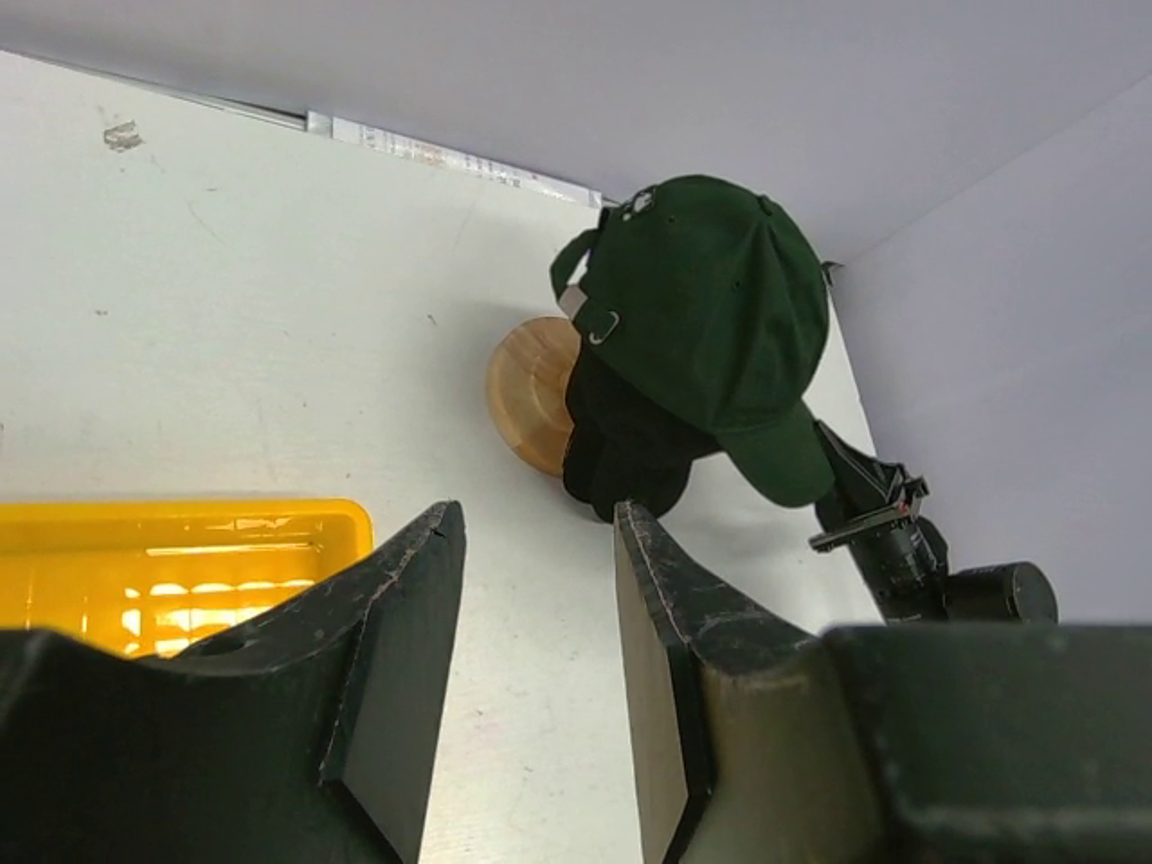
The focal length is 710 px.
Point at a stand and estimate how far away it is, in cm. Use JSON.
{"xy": [521, 387], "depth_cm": 61.6}
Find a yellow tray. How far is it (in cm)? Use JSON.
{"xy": [180, 542], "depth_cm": 44.9}
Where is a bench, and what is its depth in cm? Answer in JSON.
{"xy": [270, 306], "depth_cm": 54.9}
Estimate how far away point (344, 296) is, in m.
0.586
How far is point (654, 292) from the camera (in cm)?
45.9
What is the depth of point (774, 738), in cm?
4.6
